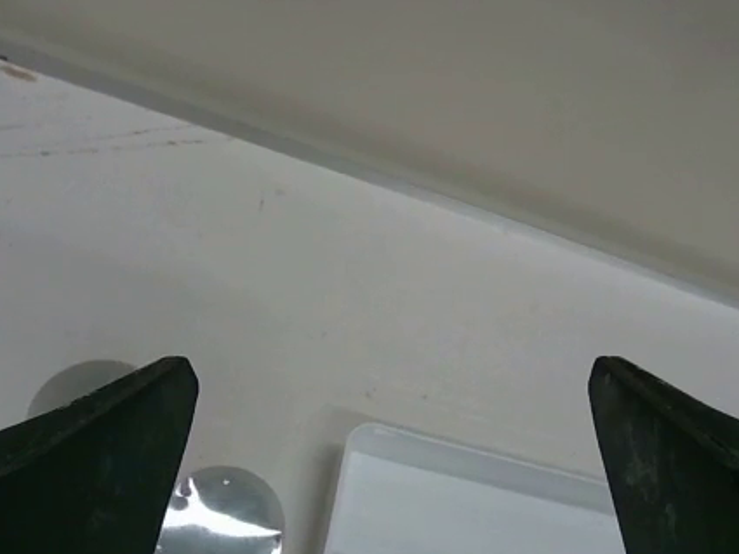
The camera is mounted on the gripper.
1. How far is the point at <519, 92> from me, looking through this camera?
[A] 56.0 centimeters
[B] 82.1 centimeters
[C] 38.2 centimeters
A
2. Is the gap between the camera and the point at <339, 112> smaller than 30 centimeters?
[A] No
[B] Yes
A
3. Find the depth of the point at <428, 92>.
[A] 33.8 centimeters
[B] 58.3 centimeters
B
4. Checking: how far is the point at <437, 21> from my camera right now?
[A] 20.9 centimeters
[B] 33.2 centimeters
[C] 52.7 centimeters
C
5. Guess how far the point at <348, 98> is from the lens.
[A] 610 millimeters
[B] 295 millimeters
A
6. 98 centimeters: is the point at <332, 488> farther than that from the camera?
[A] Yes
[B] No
B
